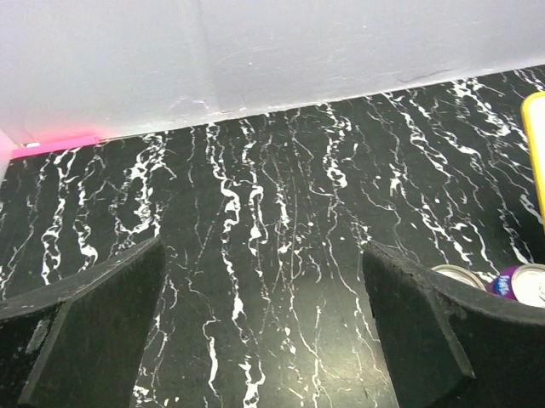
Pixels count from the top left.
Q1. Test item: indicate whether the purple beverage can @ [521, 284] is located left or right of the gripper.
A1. I'd say right.

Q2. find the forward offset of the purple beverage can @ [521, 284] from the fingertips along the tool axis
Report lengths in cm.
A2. Close to 5.6 centimeters.

